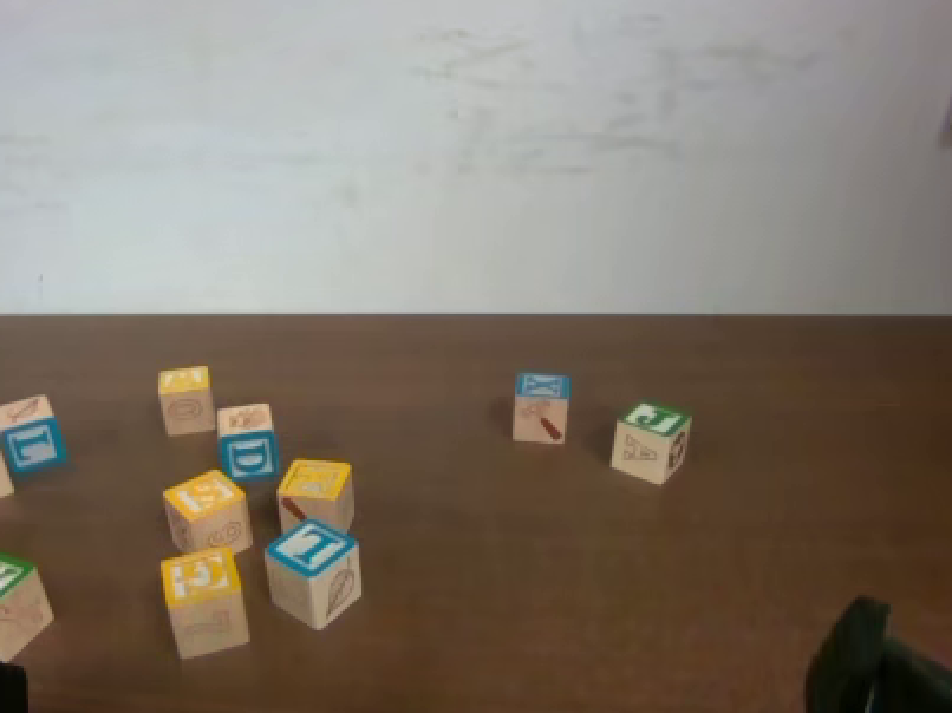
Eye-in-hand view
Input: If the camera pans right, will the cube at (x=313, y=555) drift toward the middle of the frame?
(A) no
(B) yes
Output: A
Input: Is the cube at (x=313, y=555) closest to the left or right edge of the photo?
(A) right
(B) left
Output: B
